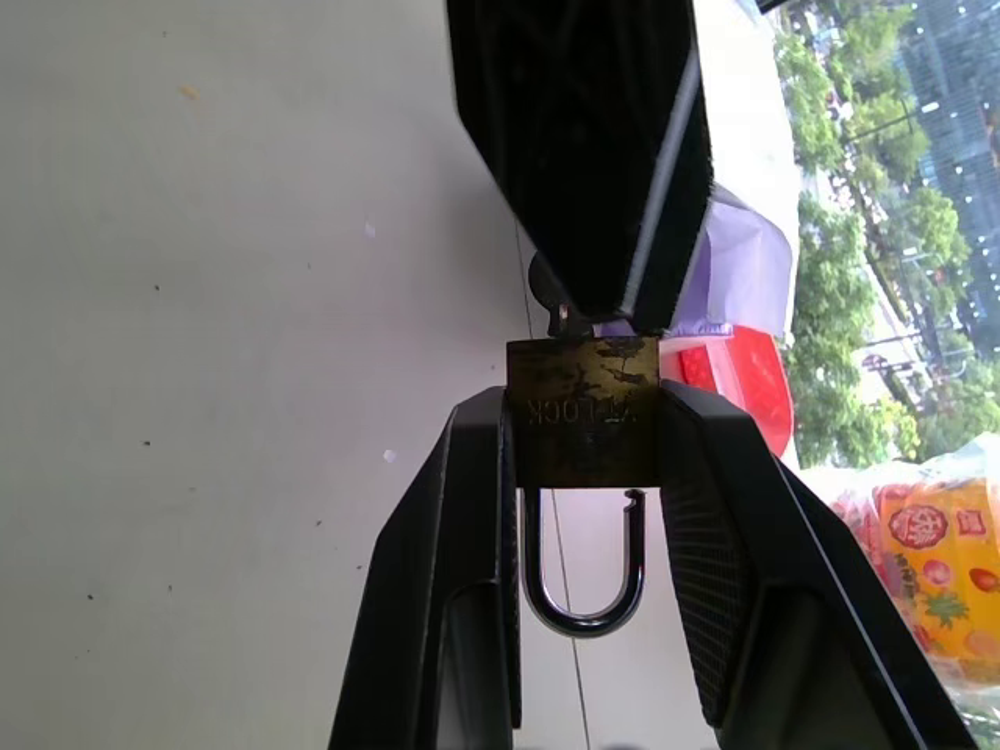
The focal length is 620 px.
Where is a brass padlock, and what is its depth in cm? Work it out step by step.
Pixel: (582, 394)
Endpoints: (583, 339), (583, 486)
Size in pixels = 486 - 339 = 147 px
True size ≈ 2.3 cm
Depth = focal length × true size / size in pixels = 620 × 2.3 / 147 = 9.7 cm
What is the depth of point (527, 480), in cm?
9.5
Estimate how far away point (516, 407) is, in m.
0.096
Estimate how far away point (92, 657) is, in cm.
16.7
